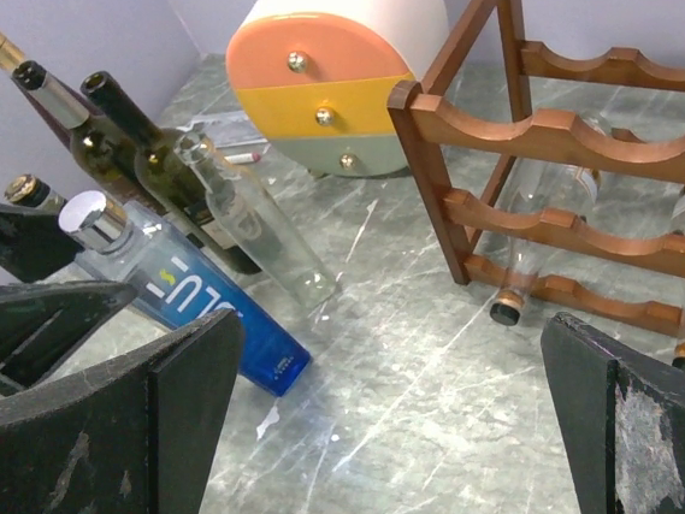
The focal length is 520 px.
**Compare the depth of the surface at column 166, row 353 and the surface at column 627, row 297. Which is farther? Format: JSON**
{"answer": "surface at column 627, row 297"}

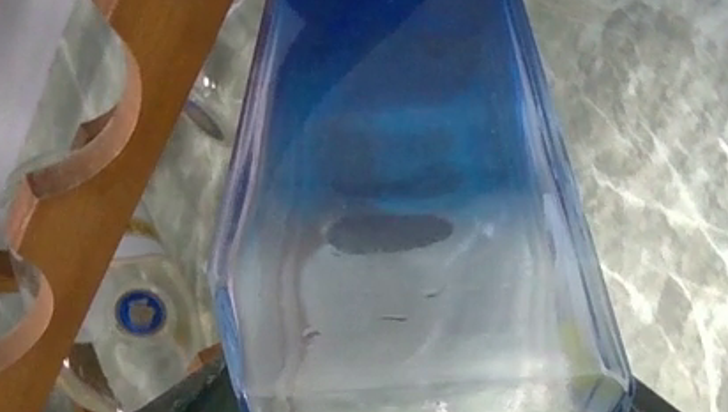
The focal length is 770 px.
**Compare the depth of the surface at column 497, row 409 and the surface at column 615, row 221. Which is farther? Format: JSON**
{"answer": "surface at column 615, row 221"}

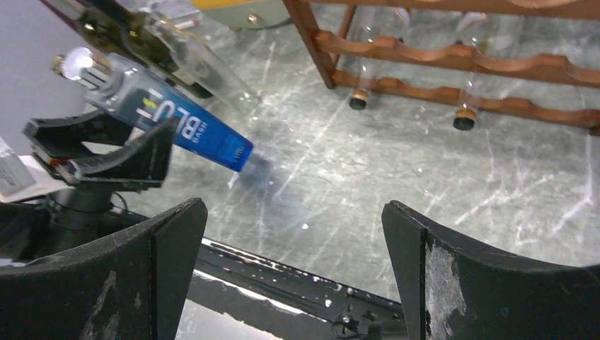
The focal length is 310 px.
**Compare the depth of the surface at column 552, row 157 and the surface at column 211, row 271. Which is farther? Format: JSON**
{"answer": "surface at column 211, row 271"}

